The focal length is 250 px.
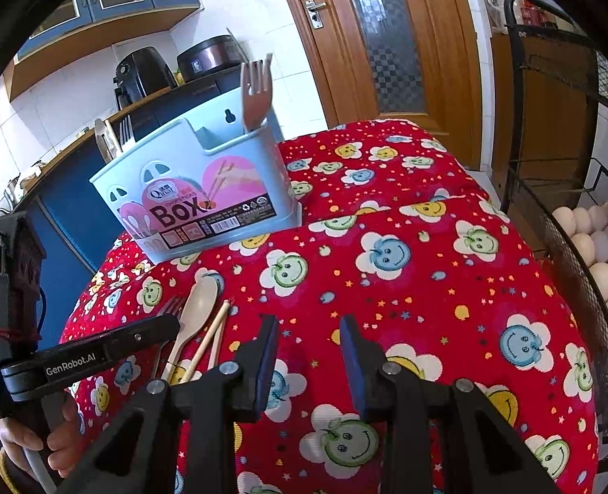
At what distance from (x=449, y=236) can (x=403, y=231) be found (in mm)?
36

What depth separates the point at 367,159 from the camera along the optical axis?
0.984 feet

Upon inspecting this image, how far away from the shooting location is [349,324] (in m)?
0.107

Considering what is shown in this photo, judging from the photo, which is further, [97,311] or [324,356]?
[97,311]

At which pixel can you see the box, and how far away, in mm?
(202, 192), 193 mm

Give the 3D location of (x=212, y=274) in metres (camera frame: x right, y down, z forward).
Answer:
(-0.080, 0.023, 0.206)

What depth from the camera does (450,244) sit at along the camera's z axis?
0.515ft

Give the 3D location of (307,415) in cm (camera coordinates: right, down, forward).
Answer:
(0.2, 8.7, 10.7)

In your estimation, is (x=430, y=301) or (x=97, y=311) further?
(x=97, y=311)

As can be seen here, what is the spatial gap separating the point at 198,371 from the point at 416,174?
27.2 cm

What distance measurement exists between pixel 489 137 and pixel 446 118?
26.3 centimetres

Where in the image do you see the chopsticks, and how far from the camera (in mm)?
[212,332], 163 mm

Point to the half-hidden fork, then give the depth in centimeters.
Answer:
(168, 306), 19.6 centimeters

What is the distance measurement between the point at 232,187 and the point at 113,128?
652 mm

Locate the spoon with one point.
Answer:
[198, 306]

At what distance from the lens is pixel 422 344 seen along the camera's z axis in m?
0.115

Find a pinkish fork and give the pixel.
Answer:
(257, 91)

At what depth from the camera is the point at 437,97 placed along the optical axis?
95.4 cm

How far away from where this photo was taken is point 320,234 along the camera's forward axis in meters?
0.193

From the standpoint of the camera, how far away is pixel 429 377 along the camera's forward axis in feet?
0.332

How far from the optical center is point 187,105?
75.2cm

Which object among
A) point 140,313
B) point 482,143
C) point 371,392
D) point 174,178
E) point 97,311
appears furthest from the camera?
point 482,143
